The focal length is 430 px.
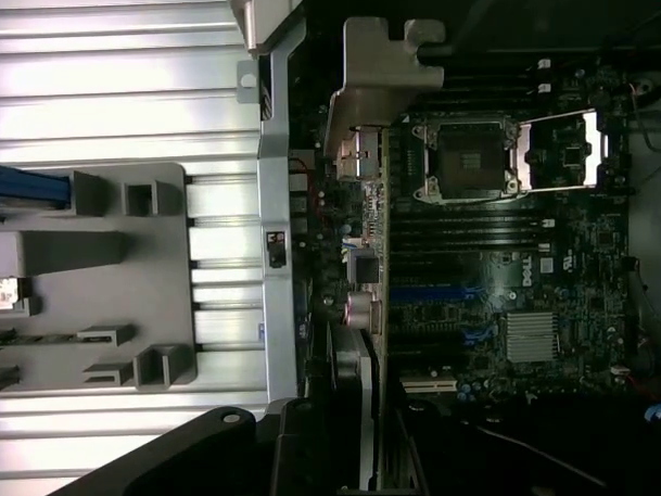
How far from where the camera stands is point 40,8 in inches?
15.43

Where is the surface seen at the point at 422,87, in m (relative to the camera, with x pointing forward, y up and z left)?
(0.106, 0.040, -0.023)

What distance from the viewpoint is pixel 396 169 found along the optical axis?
374 mm

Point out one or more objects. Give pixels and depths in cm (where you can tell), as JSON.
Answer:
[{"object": "open CPU socket", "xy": [466, 156], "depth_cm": 37.6}, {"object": "gpu", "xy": [375, 254]}]

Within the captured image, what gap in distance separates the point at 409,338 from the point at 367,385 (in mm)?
271

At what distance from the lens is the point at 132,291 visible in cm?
39.8

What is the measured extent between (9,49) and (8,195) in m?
0.201

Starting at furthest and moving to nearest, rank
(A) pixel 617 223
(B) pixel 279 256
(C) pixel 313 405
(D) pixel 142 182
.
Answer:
1. (A) pixel 617 223
2. (D) pixel 142 182
3. (B) pixel 279 256
4. (C) pixel 313 405

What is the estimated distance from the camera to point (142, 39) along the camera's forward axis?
0.392 metres

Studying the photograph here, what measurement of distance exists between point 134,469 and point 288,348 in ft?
0.513

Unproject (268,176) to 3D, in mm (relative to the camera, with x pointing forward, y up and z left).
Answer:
(230, 38, 33)

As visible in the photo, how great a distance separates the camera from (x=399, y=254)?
380 millimetres

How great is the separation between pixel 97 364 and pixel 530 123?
1.470 feet

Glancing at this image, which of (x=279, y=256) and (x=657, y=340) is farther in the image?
(x=657, y=340)

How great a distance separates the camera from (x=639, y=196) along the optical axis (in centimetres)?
39.1

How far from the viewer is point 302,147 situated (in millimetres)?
375

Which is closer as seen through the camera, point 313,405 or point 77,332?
point 313,405

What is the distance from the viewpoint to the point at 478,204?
0.378 m
